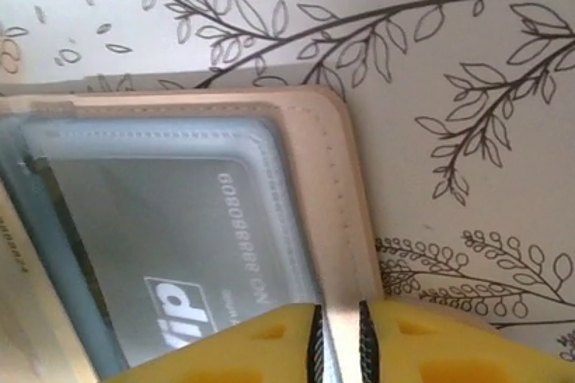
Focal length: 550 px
Query: For the TCP to reach the dark card, what translation is needed in the TCP frame? I need it in millimeters. No need to be exact. Just the number. Use signs: + is right and up and forward.
Result: [-32, 4, 17]
